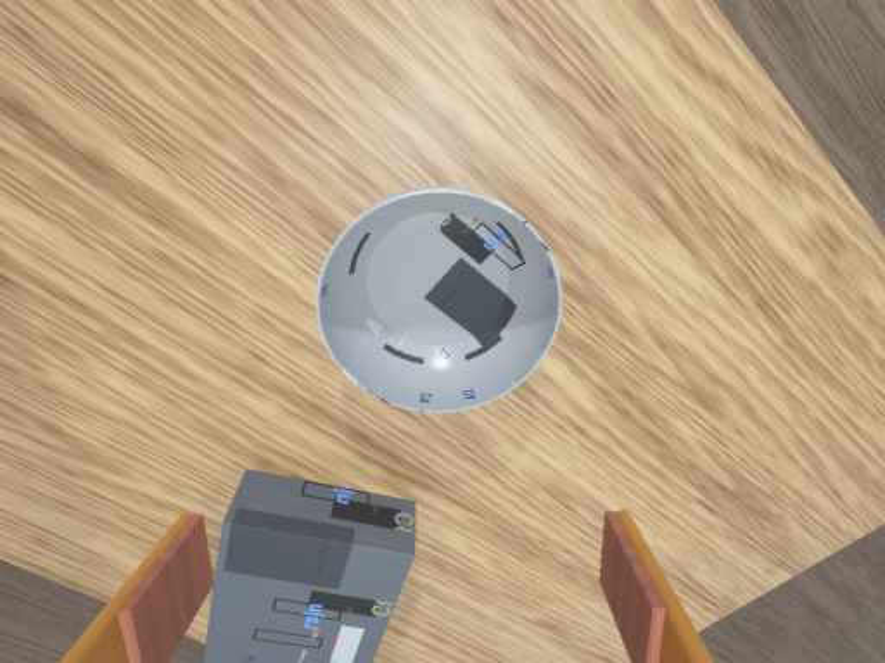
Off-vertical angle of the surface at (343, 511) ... 0 deg
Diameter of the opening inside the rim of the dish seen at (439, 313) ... 127 mm
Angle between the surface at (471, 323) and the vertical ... 90 deg
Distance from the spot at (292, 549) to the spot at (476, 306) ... 207 mm
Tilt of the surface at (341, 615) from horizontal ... 0 deg
